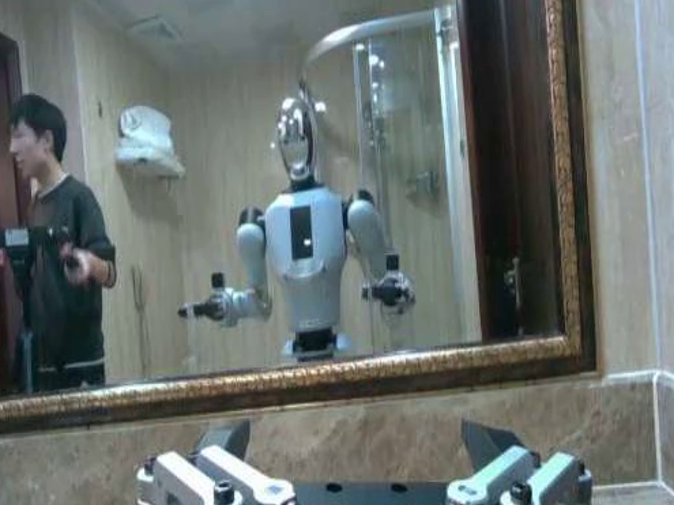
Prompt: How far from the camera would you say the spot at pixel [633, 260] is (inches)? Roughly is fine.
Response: 26 inches.

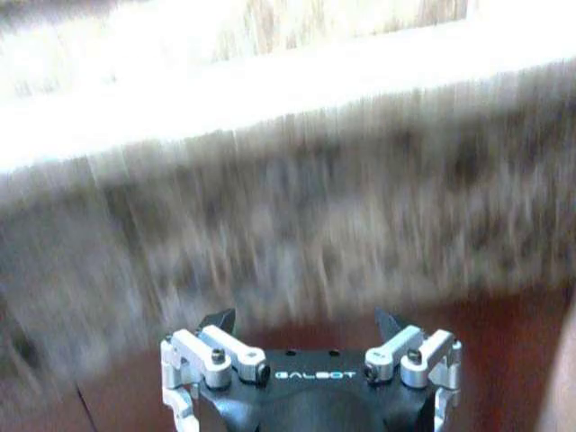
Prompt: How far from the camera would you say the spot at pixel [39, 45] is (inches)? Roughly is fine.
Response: 23 inches.

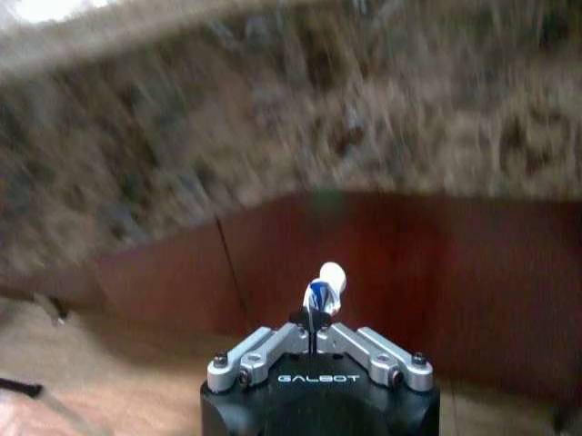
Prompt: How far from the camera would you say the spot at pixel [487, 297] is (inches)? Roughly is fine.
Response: 18 inches.

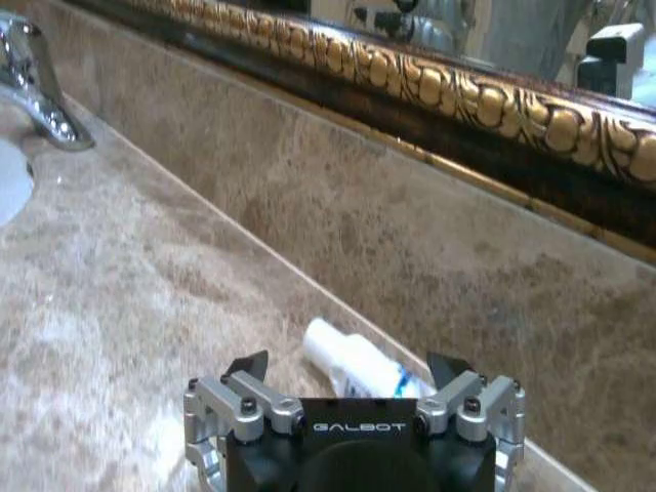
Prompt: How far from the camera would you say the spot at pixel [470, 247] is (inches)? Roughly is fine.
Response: 9 inches.

